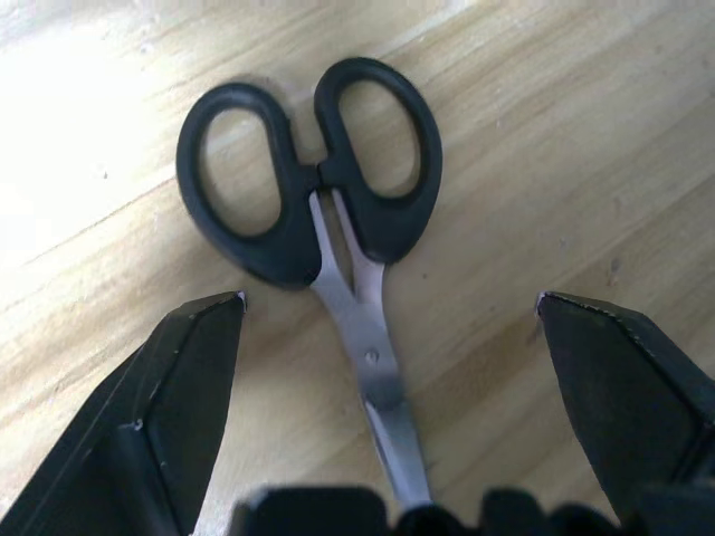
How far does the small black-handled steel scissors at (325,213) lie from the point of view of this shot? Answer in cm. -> 11.6 cm
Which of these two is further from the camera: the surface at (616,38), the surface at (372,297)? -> the surface at (616,38)
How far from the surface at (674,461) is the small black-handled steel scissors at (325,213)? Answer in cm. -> 8.7 cm
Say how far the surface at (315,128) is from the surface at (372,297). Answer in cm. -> 4.8 cm
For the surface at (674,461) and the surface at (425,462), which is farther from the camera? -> the surface at (425,462)
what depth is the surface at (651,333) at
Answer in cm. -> 7.5 cm
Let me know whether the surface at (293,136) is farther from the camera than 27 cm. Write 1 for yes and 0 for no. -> 0
